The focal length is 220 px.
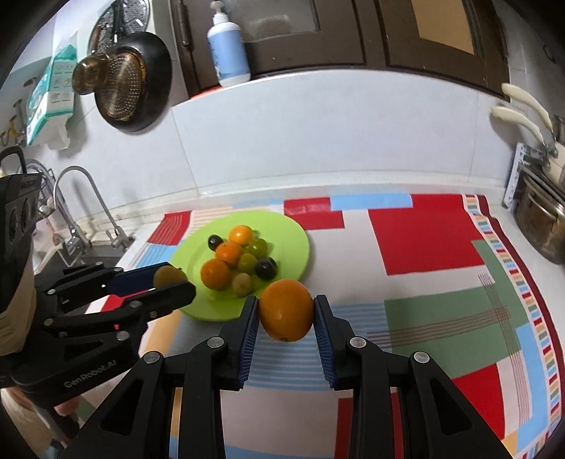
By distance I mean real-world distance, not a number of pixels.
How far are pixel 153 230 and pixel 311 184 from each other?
381mm

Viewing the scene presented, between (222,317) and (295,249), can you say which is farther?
(295,249)

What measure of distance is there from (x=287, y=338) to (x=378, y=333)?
0.471ft

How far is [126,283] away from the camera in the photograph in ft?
0.425

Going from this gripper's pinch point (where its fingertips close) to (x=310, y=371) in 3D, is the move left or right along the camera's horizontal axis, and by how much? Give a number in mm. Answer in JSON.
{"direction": "right", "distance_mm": 22}

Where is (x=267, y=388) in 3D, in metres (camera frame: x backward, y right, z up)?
(-0.174, -0.017, -0.140)

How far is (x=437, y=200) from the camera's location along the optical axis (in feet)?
1.103

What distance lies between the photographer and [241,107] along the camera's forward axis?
314 mm

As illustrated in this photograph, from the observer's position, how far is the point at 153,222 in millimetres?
482

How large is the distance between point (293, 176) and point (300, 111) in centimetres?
12.3

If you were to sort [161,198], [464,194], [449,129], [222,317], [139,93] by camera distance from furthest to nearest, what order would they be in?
[161,198] → [464,194] → [449,129] → [139,93] → [222,317]

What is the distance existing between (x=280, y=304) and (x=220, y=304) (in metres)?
0.169

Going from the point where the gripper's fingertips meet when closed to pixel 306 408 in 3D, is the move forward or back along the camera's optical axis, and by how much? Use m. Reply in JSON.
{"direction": "forward", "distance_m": 0.024}

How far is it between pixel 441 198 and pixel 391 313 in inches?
10.75

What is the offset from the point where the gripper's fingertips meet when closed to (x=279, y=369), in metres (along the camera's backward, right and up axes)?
(-0.060, -0.008, -0.089)

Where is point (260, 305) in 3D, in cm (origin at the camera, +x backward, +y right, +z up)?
(-11.2, -1.4, -3.4)

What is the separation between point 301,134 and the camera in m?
0.338

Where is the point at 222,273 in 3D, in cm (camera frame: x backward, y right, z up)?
(-26.2, -7.9, -3.8)

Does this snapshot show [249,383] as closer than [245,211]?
Yes

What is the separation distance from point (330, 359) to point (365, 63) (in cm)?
44.9

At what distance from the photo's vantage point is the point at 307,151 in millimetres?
358

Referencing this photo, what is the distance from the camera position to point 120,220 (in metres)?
0.502

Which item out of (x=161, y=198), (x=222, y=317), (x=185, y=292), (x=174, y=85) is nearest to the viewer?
(x=185, y=292)

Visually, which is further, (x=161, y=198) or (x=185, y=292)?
(x=161, y=198)

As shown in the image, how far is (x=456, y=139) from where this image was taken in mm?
282

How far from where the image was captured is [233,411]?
157 mm

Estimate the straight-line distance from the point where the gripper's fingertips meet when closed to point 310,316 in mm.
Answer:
26
